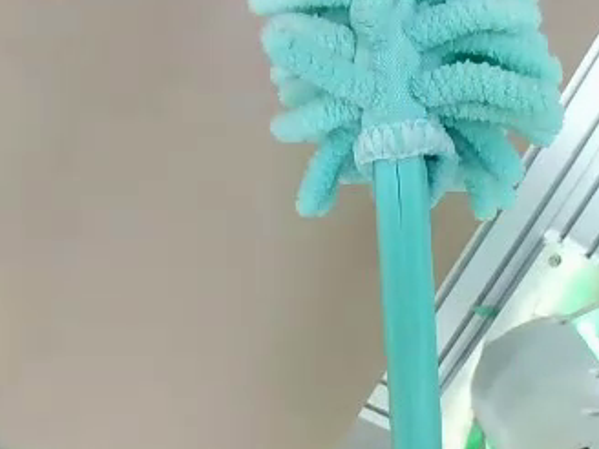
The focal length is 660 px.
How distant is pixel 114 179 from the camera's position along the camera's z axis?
0.399 metres

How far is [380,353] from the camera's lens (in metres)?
0.414

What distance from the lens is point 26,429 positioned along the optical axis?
468 millimetres

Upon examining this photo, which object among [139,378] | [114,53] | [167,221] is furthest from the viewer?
[139,378]

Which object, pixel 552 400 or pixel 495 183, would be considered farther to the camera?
pixel 552 400

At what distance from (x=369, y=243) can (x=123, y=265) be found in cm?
15.7

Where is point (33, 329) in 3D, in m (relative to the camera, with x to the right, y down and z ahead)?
(-0.188, 0.069, 0.438)

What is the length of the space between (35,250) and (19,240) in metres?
0.014

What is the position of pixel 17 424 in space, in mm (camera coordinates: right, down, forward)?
(-222, 147, 467)

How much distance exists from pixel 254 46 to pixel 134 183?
110 millimetres

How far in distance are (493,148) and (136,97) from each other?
0.982 ft

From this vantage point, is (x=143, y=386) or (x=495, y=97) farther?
(x=143, y=386)

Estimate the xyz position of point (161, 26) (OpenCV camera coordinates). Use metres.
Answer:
(-0.081, -0.115, 0.368)

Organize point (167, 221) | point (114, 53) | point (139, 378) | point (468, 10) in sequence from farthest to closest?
point (139, 378), point (167, 221), point (114, 53), point (468, 10)

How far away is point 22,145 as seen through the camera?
398mm

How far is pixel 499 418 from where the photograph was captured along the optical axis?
0.491 meters

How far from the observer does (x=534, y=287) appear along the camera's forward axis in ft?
1.719

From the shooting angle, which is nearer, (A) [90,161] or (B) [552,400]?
(A) [90,161]

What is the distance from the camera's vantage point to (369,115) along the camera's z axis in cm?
11.5

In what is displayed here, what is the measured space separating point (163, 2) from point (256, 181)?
0.119 meters

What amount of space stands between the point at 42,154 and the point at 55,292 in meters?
0.094

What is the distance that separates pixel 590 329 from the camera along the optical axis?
50.2 cm

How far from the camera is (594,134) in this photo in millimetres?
492
